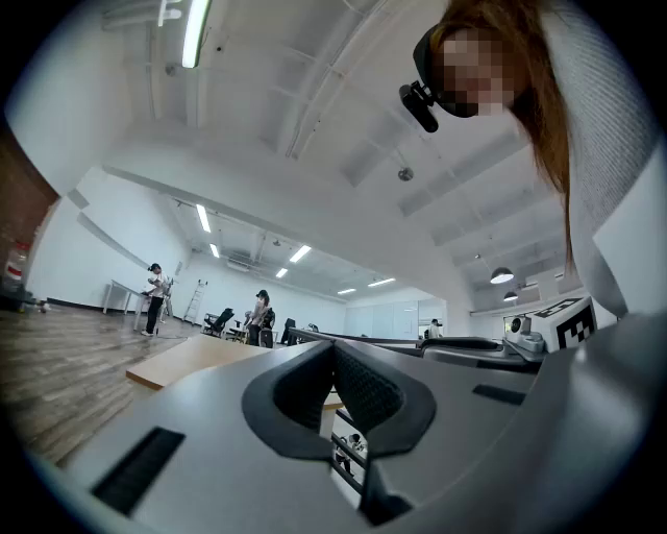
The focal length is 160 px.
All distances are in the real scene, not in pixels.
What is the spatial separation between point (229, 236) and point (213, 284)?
2231mm

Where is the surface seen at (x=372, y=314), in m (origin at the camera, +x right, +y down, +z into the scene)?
(1.602, 2.016, 6.184)

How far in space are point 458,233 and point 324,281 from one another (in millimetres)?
5109

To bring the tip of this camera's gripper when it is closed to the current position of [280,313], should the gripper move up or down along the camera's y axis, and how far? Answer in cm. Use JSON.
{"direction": "down", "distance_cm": 191.5}

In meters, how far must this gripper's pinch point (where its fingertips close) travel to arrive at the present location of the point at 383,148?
2.379

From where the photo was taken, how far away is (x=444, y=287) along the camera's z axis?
168.37 inches

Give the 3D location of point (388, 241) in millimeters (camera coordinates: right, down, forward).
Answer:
(1128, -490, 3127)

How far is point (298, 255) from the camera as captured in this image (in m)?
4.348

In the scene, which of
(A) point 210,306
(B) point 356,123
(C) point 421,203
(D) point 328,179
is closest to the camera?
(B) point 356,123

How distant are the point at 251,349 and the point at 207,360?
636mm

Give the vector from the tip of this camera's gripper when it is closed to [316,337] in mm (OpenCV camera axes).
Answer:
(-136, 490, 1011)

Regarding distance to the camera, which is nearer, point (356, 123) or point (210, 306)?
point (356, 123)

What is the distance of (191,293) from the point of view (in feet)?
16.203

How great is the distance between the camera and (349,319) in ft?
21.085

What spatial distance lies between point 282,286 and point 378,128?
610.4cm

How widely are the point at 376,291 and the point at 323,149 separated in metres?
5.491

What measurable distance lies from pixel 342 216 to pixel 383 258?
1.106 meters

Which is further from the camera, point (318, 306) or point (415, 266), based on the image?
point (318, 306)

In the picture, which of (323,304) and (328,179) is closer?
(328,179)

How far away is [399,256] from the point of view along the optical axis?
10.683 ft

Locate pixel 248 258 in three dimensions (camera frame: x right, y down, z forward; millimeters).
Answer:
(-3576, -299, 6189)

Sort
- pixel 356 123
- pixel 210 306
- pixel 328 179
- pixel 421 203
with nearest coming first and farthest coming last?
1. pixel 356 123
2. pixel 328 179
3. pixel 421 203
4. pixel 210 306

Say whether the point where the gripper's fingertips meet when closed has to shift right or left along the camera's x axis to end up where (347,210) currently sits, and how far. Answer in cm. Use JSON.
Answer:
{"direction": "right", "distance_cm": 24.4}

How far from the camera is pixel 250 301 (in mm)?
5995

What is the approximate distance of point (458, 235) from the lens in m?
3.793

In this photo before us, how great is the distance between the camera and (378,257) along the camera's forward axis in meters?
2.884

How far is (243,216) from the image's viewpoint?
1.878m
